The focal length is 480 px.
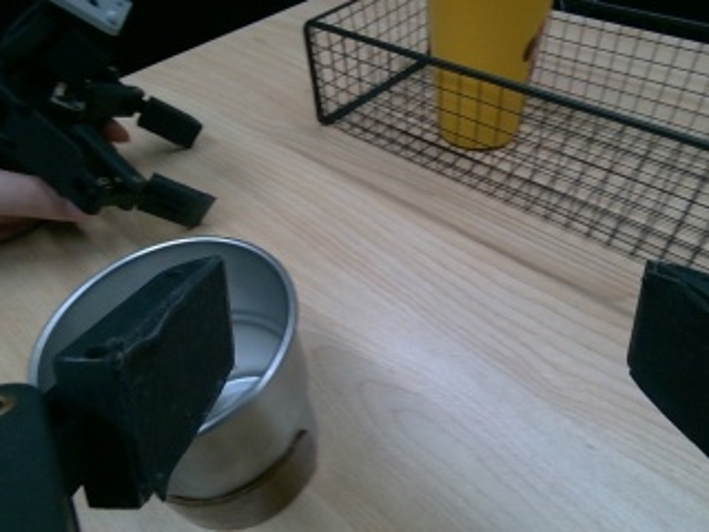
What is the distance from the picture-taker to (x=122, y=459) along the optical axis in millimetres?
64

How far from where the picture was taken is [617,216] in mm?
277

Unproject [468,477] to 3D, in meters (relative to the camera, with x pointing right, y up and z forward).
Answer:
(0.046, -0.084, 0.188)

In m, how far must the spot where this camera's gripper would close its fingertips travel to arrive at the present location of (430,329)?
0.131

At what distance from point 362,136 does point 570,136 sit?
0.500ft

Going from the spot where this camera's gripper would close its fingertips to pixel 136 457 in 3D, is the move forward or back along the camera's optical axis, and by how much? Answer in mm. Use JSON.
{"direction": "back", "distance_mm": 48}

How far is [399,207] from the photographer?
0.304 m

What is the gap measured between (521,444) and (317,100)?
10.84 inches

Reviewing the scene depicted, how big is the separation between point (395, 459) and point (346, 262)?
11.6 centimetres

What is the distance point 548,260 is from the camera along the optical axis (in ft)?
0.856

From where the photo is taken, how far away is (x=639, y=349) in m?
0.084

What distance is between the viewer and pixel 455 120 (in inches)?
12.86

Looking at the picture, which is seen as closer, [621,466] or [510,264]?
[621,466]

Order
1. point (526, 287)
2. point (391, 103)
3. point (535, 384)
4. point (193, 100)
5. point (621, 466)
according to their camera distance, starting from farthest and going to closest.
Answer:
1. point (193, 100)
2. point (391, 103)
3. point (526, 287)
4. point (535, 384)
5. point (621, 466)

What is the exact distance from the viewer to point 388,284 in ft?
0.857

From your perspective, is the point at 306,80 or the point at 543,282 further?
the point at 306,80

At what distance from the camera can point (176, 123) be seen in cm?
36.1

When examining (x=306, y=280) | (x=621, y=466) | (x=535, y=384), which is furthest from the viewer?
(x=306, y=280)

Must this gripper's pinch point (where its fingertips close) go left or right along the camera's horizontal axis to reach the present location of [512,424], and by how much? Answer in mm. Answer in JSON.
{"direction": "right", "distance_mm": 51}

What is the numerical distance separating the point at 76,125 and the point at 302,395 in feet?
0.688

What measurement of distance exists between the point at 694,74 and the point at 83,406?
490mm

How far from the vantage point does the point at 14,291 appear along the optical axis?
0.288 m

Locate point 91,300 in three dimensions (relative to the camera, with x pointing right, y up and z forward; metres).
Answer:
(-0.086, -0.011, 0.165)

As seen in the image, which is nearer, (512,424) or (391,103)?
(512,424)

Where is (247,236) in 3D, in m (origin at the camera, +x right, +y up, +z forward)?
(-0.065, 0.018, 0.301)

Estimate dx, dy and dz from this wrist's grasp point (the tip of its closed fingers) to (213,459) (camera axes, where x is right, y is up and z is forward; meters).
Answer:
(-0.056, -0.047, 0.024)

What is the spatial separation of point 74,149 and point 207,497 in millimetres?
185
